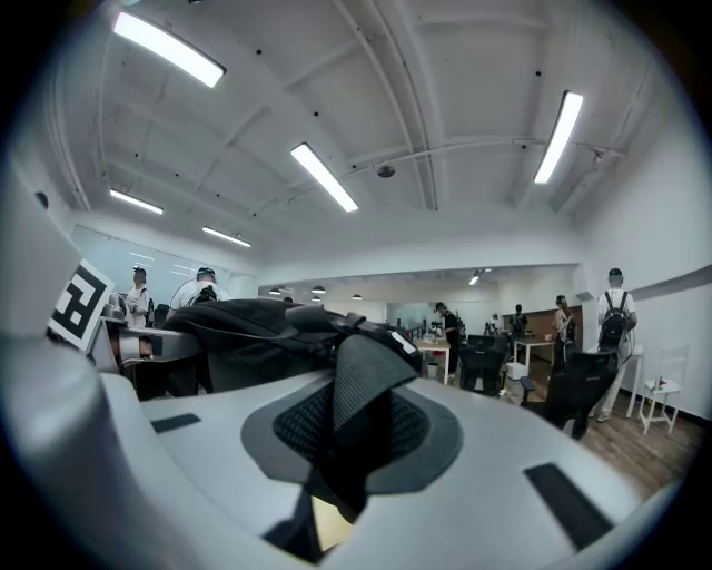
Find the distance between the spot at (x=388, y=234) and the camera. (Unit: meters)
~3.432 meters
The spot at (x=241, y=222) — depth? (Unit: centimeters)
~379.9 centimeters
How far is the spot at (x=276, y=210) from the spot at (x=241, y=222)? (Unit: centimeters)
~105.3 centimeters
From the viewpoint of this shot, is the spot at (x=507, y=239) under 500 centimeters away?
yes
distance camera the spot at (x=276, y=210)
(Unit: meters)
~3.813 meters
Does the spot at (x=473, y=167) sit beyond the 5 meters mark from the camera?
no
